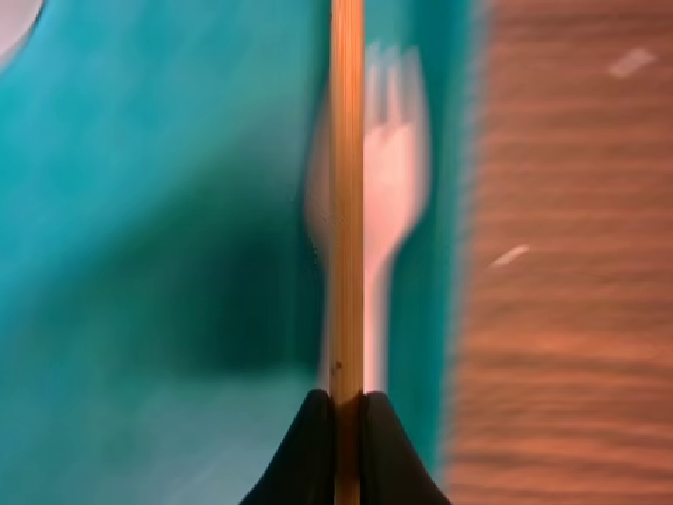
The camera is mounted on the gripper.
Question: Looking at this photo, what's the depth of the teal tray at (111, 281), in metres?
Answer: 0.119 metres

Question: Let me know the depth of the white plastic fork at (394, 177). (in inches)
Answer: 4.8 inches

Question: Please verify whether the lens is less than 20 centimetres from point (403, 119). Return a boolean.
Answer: True

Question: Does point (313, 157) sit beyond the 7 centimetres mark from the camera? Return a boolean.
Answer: True

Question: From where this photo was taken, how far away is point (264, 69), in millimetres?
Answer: 118 millimetres

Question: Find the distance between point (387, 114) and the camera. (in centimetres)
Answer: 12.1 centimetres

